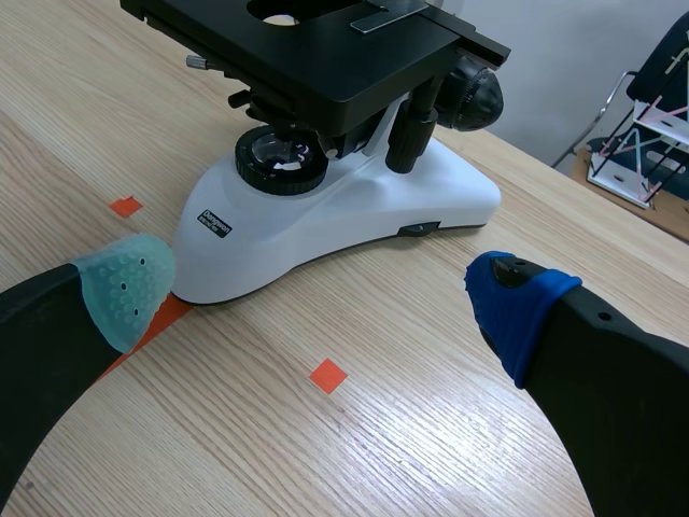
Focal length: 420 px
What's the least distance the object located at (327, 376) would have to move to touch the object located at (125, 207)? 19 centimeters.
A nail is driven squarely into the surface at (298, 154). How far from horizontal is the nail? 77°.
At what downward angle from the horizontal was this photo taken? 49°.
